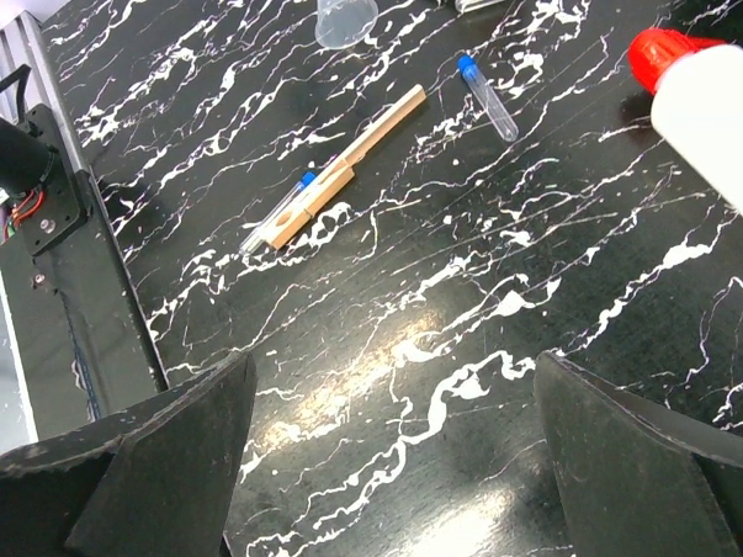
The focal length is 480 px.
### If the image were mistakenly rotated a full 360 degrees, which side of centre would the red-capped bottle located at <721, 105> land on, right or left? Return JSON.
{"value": "right"}

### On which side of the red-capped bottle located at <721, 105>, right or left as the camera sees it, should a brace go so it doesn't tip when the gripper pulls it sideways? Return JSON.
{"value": "left"}

